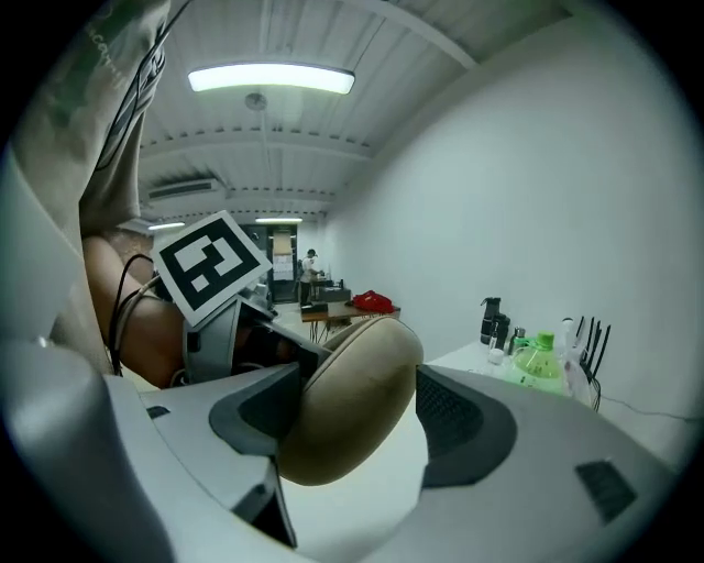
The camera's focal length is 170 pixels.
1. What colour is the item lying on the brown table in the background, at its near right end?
Red
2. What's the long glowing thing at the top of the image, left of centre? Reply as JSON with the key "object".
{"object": "ceiling light"}
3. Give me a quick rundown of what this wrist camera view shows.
A gripper with grey jaws and dark pads is holding a rounded tan object in a white-walled room. A square black-and-white marker is attached near an arm on the left, and bottles and other items sit on a white surface to the right. Further back there's a brown table with something red on it and a person standing near the far end.
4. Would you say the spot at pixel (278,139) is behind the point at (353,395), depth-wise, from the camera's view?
Yes.
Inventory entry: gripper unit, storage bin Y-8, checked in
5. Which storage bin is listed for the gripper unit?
Y-8
